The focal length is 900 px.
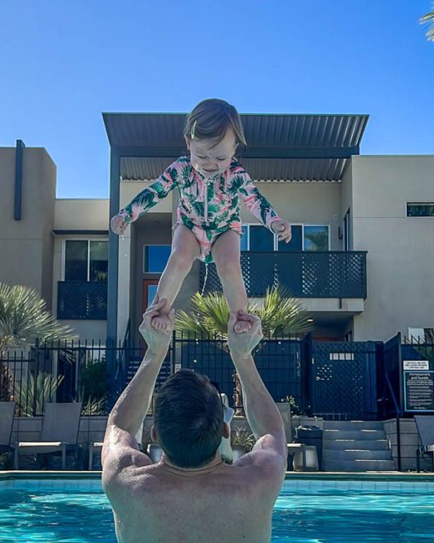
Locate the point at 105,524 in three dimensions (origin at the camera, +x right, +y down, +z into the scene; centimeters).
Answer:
(-96, 216, 770)

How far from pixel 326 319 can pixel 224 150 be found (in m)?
19.7

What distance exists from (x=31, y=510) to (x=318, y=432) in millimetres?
6541

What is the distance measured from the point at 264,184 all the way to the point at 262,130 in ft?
12.1

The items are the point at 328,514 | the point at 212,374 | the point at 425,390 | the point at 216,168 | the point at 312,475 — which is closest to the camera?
the point at 216,168

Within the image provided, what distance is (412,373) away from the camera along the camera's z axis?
1579cm

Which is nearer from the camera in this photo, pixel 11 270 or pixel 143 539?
pixel 143 539

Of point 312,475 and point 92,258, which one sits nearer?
point 312,475

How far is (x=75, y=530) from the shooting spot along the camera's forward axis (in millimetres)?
7339

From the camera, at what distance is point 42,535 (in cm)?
697

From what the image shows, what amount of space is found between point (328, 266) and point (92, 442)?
361 inches

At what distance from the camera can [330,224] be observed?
24.5 meters

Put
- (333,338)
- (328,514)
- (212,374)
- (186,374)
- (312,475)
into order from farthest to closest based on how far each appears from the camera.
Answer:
(333,338), (212,374), (312,475), (328,514), (186,374)

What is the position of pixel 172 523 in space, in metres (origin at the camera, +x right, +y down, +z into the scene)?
(-0.15, 0.82, 2.94)

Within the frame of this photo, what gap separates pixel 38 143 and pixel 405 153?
33.8 ft

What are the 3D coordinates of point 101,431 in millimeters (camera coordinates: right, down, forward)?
(-2002, 2773, 15656)

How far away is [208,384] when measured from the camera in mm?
3039

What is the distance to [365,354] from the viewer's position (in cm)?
1813

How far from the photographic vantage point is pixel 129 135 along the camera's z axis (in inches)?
855

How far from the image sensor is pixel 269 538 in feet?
10.4

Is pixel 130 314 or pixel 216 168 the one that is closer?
pixel 216 168

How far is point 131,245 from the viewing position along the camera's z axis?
25.2 m

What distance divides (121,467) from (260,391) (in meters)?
0.66
